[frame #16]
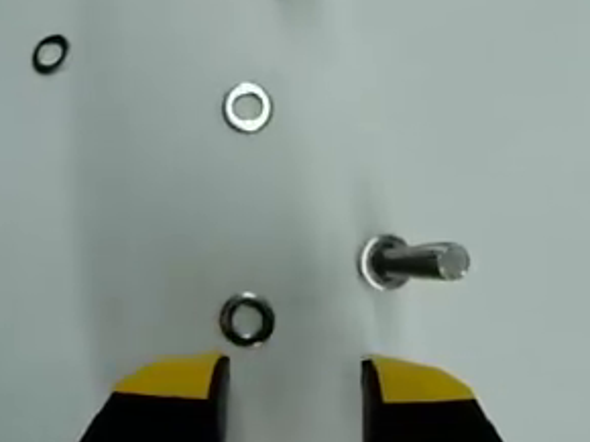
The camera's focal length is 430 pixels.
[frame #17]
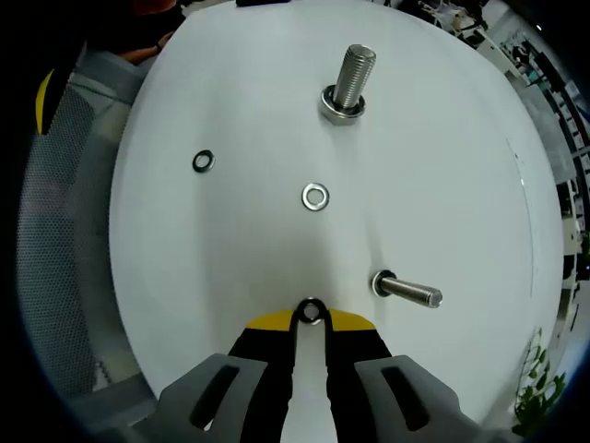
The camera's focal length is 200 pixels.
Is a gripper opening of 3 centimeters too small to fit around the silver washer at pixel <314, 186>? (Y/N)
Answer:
N
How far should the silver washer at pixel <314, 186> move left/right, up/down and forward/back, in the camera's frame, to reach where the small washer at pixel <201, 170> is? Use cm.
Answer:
8.3 centimeters to the left, 1.5 centimeters up, 0.3 centimeters back
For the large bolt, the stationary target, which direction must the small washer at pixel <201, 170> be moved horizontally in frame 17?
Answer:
right
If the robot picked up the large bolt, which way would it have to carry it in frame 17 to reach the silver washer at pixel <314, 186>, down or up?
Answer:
down
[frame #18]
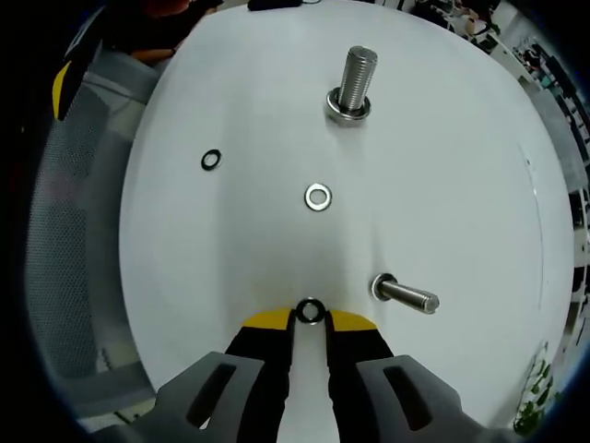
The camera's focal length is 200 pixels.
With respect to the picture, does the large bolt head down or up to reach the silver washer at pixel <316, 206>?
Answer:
down
